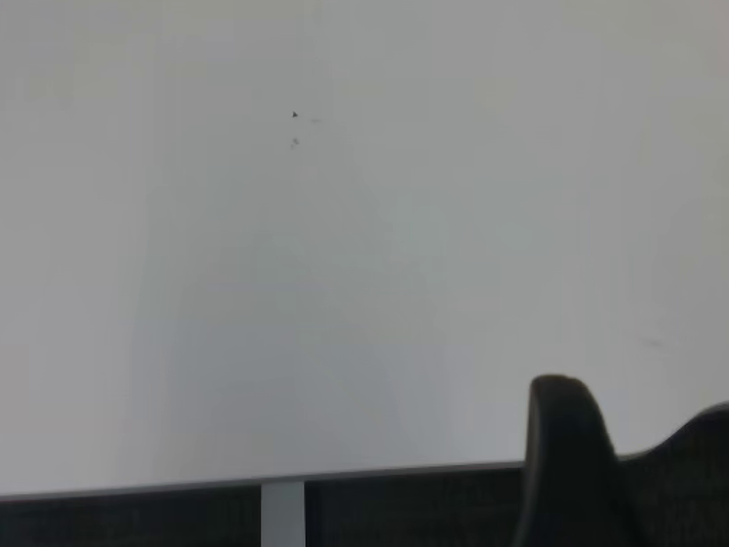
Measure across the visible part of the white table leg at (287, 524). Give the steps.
Actual size: about 6.5 cm
Edges: (261, 524), (304, 524)
Size in the image = 304 - 261 = 43 px
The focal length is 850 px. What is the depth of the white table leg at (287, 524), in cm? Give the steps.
Depth = focal length * actual size / size in the image = 850 * 6.5 / 43 = 128.5 cm
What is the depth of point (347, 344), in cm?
50.2
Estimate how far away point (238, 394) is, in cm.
49.0
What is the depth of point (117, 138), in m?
0.567
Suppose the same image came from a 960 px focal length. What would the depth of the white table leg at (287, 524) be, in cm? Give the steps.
Depth = focal length * actual size / size in the image = 960 * 6.5 / 43 = 145.1 cm
